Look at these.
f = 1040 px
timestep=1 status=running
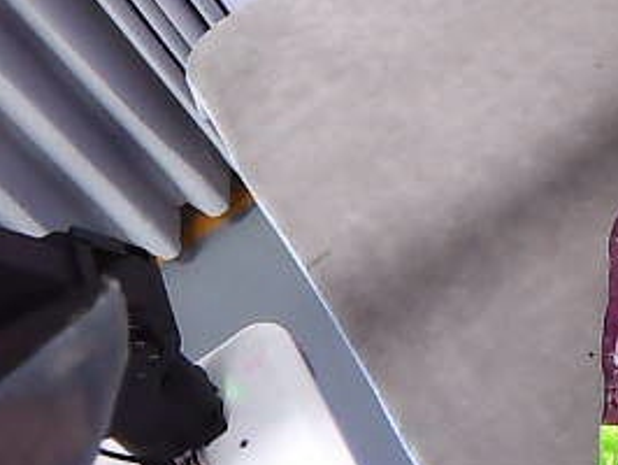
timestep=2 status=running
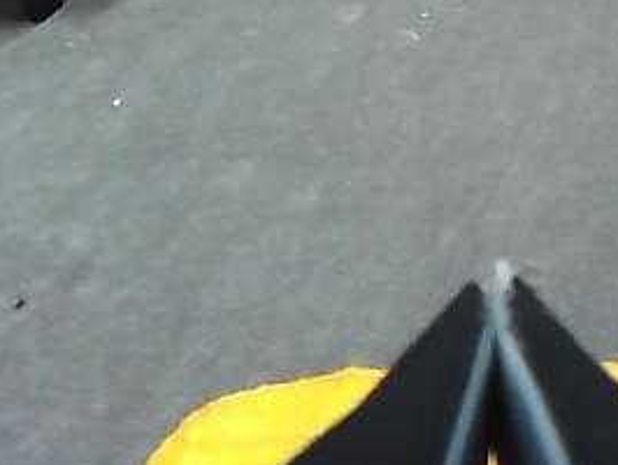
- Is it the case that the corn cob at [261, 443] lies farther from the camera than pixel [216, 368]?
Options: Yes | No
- No
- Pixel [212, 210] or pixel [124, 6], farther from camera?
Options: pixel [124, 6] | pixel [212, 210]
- pixel [124, 6]
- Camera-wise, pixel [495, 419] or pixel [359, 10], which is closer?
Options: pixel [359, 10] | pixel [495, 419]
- pixel [495, 419]
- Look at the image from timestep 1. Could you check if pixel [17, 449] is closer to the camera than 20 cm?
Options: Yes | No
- Yes
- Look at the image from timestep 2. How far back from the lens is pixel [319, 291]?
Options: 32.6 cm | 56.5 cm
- 32.6 cm
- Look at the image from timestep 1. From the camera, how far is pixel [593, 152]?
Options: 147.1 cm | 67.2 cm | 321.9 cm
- 67.2 cm
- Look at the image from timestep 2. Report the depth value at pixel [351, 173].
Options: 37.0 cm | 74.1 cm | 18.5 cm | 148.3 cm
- 37.0 cm
